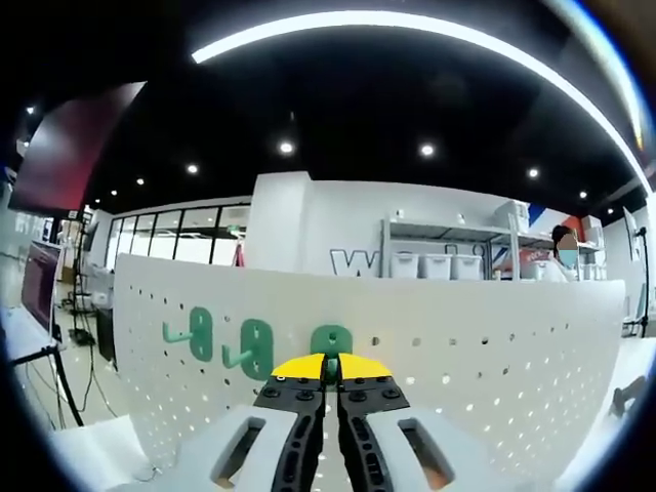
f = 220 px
Which is nearer to us in this shot, pixel (x=408, y=421) or the white pegboard located at (x=492, y=338)? Tell me briefly.
Pixel (x=408, y=421) is closer to the camera.
How much distance separates the camera from the green hook located at (x=331, y=346)? Tell me briefly.
Around 12 centimeters.
If I drew a straight line from pixel (x=439, y=346) to the green hook located at (x=331, y=346), how long would it be? Tell me briefly.
It comes to 7 centimeters.
What is the distance between pixel (x=408, y=421) and the white pegboard located at (x=492, y=338), measured point to point? Tell me briefly.
approx 13 centimeters
Tell me whether pixel (x=303, y=70) is closer to the camera than pixel (x=425, y=424).
No
which one closer to camera, pixel (x=484, y=259) or pixel (x=399, y=310)? Tell me briefly.
Pixel (x=399, y=310).
In this picture, how far from the camera is pixel (x=246, y=393)? Tell me briefly.
Roughly 13 centimeters.
